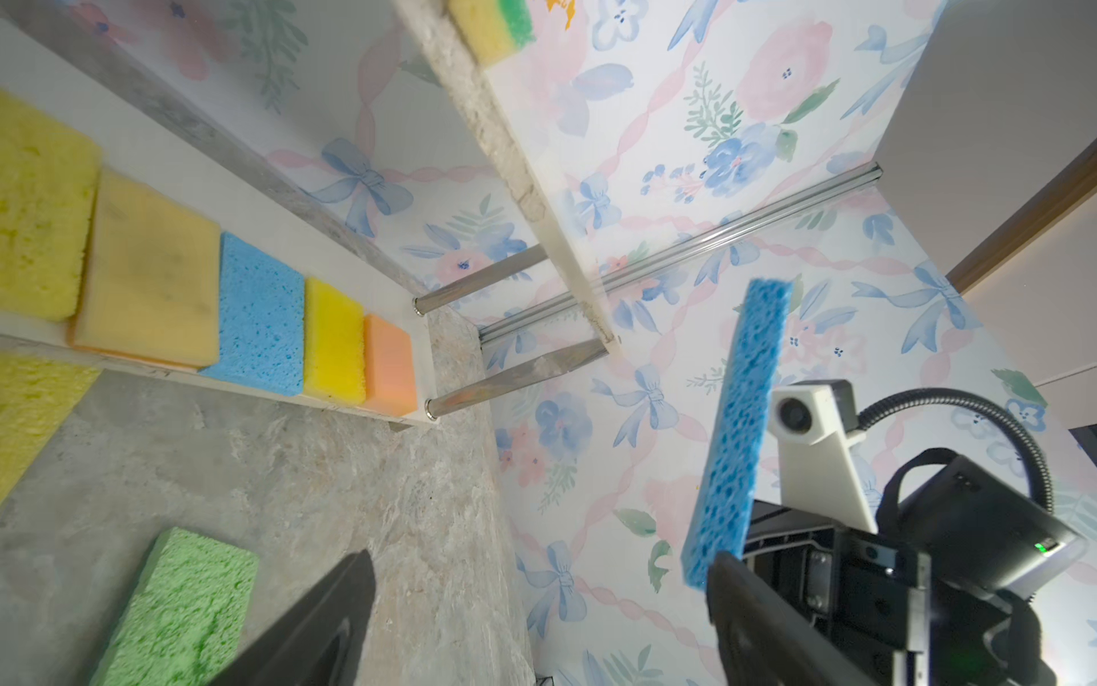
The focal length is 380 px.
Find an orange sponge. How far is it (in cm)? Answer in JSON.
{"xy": [390, 370], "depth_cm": 44.5}
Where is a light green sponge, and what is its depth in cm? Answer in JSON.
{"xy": [177, 634], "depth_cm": 25.6}
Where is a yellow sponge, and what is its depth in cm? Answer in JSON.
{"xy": [333, 312], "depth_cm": 40.3}
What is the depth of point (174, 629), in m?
0.257
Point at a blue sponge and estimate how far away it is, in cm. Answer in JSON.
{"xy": [260, 361], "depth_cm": 31.8}
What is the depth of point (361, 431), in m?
0.504
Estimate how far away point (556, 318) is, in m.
1.010
